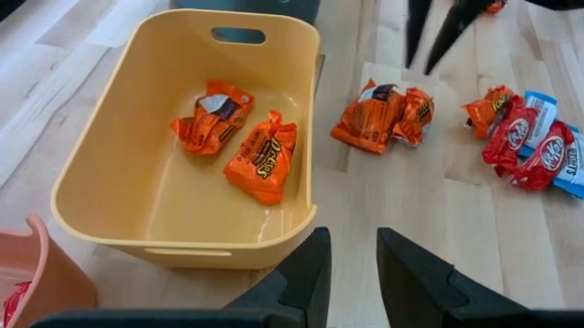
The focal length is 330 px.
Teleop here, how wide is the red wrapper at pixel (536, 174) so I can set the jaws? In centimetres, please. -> Just about 2.7 cm.
